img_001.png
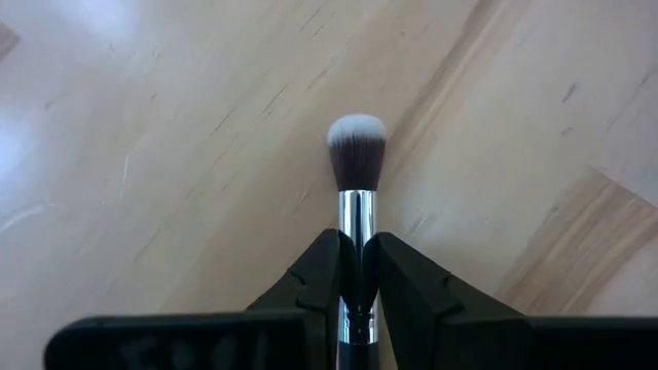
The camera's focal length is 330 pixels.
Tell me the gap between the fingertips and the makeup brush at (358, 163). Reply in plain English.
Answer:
Measured at the fingertips, my distance to the makeup brush at (358, 163) is 0.032 m.
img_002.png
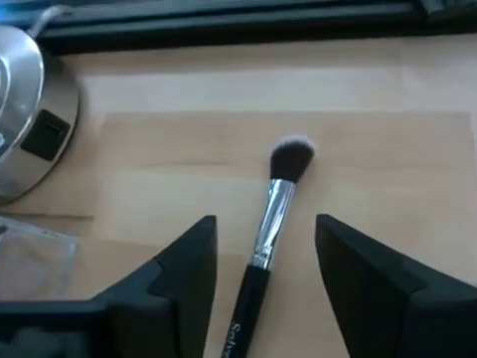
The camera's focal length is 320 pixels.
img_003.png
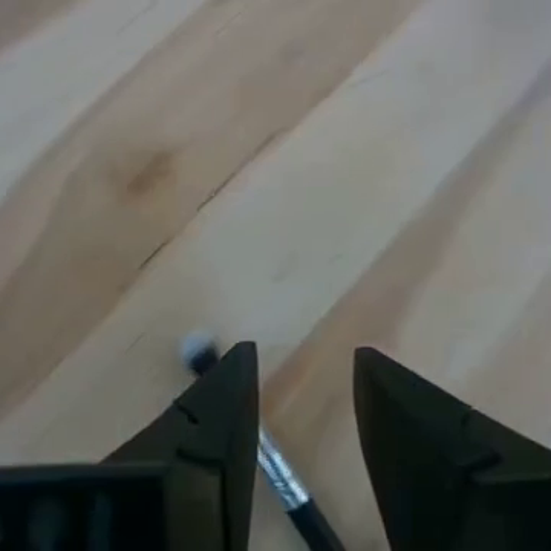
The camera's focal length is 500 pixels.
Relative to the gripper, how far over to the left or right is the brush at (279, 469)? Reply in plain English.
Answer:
In the left-right direction, the brush at (279, 469) is displaced from the claw by 0.007 m left.
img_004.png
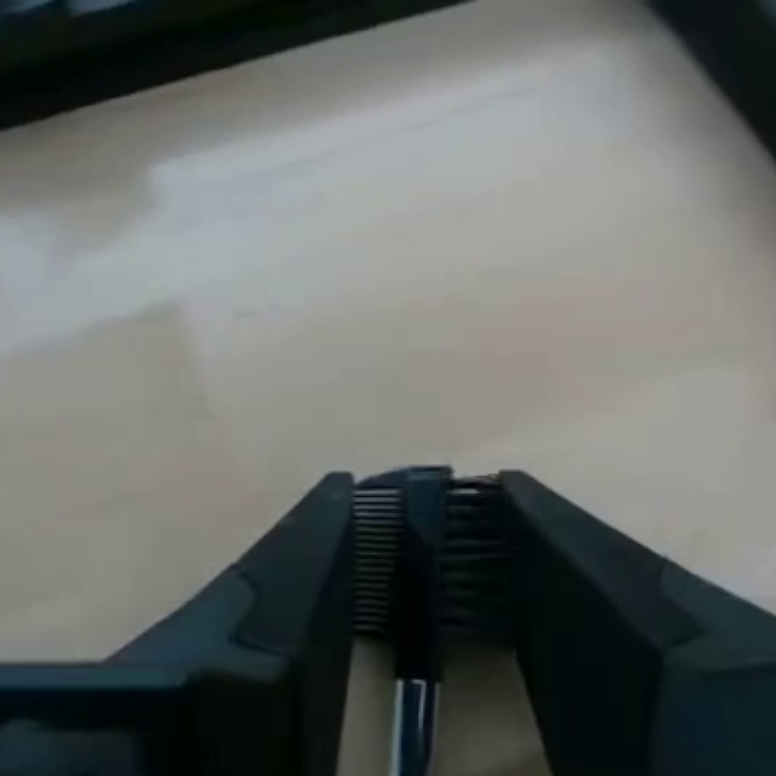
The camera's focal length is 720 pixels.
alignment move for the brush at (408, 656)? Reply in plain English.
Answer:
For a straight-on approach to the brush at (408, 656), shift the end effector 0.005 m left and 0.014 m down.
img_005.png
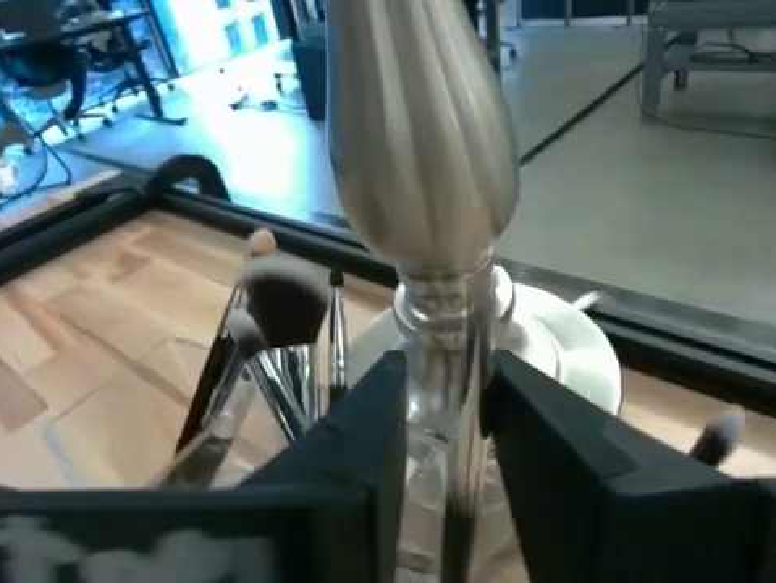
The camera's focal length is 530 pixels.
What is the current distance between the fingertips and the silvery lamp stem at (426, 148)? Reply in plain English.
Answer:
The Euclidean distance from the gripper fingertips to the silvery lamp stem at (426, 148) is 0.068 m.
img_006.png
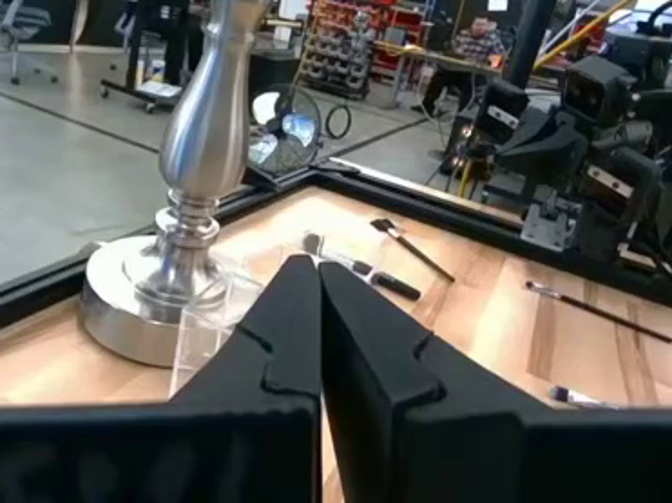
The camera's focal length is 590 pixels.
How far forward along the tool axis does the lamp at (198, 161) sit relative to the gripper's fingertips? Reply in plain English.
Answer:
The fingertips would draw even with the lamp at (198, 161) after a forward move of 0.267 m.
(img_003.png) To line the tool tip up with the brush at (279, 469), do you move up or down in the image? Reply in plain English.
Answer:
In the gripper's camera frame, the direction toward the brush at (279, 469) is down.
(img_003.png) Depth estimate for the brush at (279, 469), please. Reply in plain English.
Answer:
Looking through the camera, the brush at (279, 469) is about 0.136 m away.
